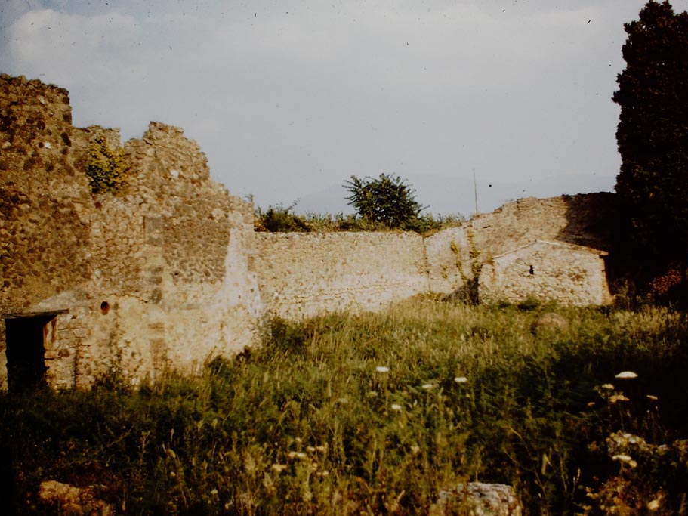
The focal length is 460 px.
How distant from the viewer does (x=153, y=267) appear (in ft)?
24.6

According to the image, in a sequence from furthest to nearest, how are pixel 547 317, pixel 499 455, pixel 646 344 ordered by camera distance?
pixel 547 317 → pixel 646 344 → pixel 499 455

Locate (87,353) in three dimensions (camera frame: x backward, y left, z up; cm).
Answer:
(-680, 375, -140)

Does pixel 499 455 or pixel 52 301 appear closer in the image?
pixel 499 455

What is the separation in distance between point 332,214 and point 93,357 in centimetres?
1365

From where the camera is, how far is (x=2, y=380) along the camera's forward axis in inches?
237

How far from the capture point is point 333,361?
8471 mm

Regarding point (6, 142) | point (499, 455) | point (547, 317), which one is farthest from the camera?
point (547, 317)

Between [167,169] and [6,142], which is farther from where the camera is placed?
[167,169]

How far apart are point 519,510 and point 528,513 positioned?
0.20 m

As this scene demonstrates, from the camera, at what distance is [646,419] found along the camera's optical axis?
5.19m

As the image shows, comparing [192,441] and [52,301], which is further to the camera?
[52,301]

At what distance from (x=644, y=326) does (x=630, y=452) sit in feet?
18.7

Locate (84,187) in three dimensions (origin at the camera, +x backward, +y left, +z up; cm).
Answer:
(-697, 388, 105)

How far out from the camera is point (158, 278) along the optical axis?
24.7 feet

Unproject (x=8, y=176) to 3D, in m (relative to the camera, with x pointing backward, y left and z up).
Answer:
(-6.28, 4.52, 1.10)

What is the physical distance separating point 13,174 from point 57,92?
1439 mm

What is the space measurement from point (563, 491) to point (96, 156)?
7549mm

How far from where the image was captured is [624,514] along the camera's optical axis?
409cm

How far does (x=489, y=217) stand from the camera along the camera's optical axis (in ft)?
63.5

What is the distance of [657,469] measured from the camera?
440 cm

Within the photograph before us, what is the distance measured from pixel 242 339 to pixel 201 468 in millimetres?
4074

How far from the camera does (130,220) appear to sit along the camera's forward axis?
24.0 feet
